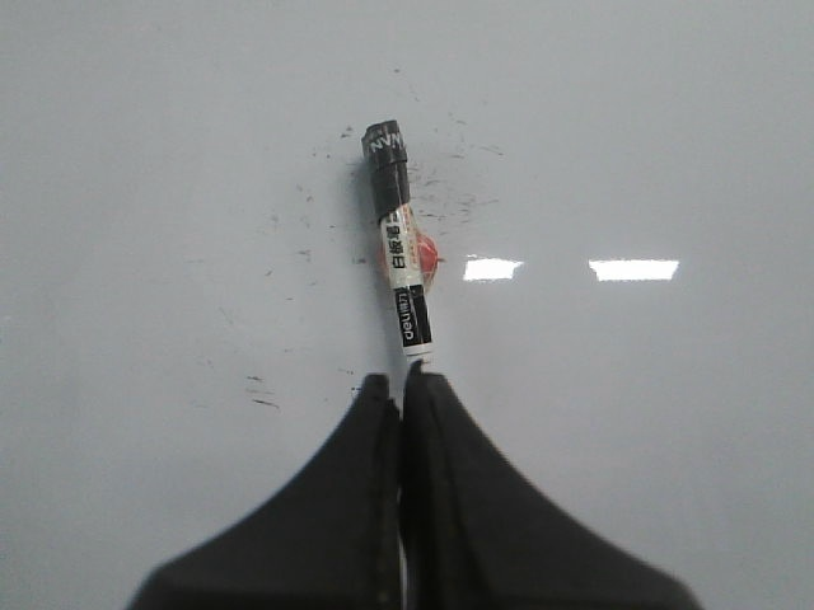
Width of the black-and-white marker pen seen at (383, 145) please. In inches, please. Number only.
0.6

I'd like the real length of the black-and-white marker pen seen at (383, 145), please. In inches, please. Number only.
4.4

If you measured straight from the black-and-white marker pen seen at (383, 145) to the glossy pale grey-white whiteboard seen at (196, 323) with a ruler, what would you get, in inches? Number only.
5.2

